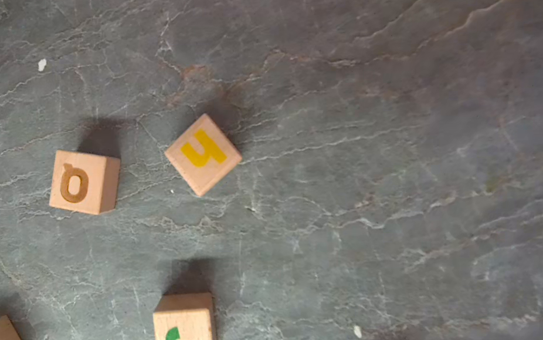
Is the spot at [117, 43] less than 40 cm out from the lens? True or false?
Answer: True.
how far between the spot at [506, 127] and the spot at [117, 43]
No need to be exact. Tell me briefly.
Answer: The 3D distance between the spot at [506, 127] and the spot at [117, 43] comes to 21 cm.
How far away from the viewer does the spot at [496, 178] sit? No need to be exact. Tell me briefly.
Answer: The camera sees the spot at [496, 178] at a depth of 25 cm.
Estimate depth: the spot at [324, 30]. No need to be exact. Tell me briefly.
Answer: From the lens, the spot at [324, 30] is about 24 cm away.
